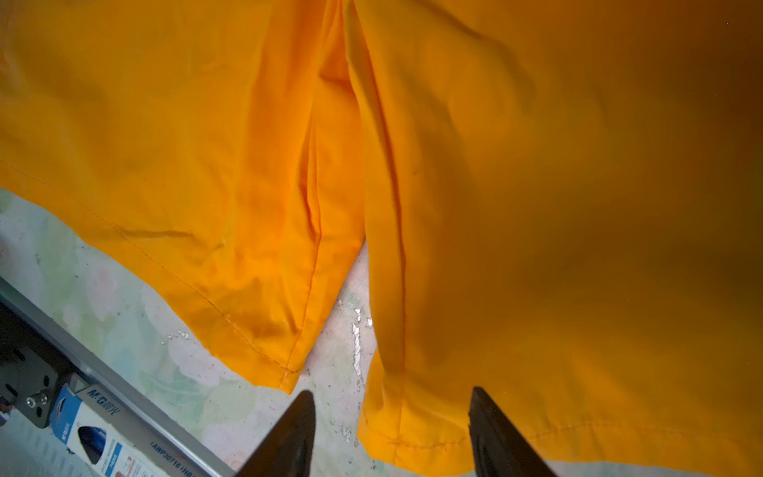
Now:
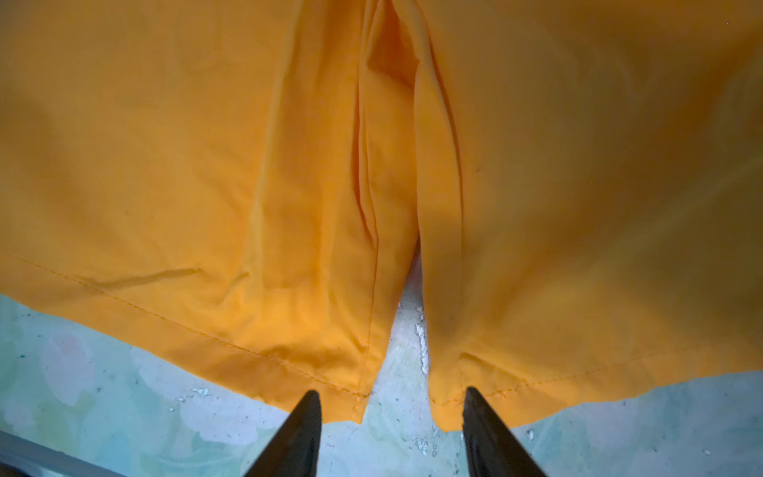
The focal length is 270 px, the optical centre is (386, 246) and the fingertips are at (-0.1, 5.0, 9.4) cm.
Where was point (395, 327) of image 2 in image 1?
[333, 321]
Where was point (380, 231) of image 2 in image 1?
[323, 227]
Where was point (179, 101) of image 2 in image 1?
[190, 95]
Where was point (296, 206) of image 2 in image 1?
[264, 194]
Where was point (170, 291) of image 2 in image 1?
[169, 247]
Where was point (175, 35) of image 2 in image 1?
[192, 40]
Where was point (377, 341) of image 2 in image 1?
[309, 326]
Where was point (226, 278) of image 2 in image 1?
[209, 245]
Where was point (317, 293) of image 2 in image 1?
[274, 273]
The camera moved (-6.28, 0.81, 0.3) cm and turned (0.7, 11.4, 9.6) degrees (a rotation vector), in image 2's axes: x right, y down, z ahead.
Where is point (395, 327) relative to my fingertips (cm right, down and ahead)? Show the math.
In image 1: (333, 321)
Lens distortion: small
Without the rotation = (333, 321) rotated by (-0.7, -11.4, -9.6) degrees = (289, 342)
Shift in x = 289 − 395 = -106 px
Pixels from centre = 289 − 386 = -97 px
Depth = (focal length × move right − pixels from centre × move ahead) / shift = (270 × (-6.28) − (-97) × 0.3) / (-106) = (-1695.6 − (-29.1)) / (-106) = -1666.5 / (-106) = 15.7 cm
Right of the camera ≈ 0.5 cm
Down from the camera ≈ 4.5 cm
From the fingertips = (right, down, depth) − fingertips = (0.5, 4.5, 15.7) − (-0.1, 5.0, 9.4) = (0.6, -0.5, 6.3) cm
Is that point where the fingertips would close? no
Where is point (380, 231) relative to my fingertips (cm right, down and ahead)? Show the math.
In image 1: (323, 227)
Lens distortion: small
Without the rotation = (323, 227) rotated by (-0.7, -11.4, -9.6) degrees = (261, 245)
Shift in x = 261 − 380 = -119 px
Pixels from centre = 261 − 386 = -125 px
Depth = (focal length × move right − pixels from centre × move ahead) / shift = (270 × (-6.28) − (-125) × 0.3) / (-119) = (-1695.6 − (-37.5)) / (-119) = -1658.1 / (-119) = 13.9 cm
Right of the camera = (x − centre x) × depth / focal length = (380 − 386) × 13.9 / 270 = -0.3 cm
Down from the camera = (y − centre y) × depth / focal length = (231 − 246) × 13.9 / 270 = -0.8 cm
From the fingertips = (right, down, depth) − fingertips = (-0.3, -0.8, 13.9) − (-0.1, 5.0, 9.4) = (-0.2, -5.8, 4.5) cm
Is that point where the fingertips would close? no
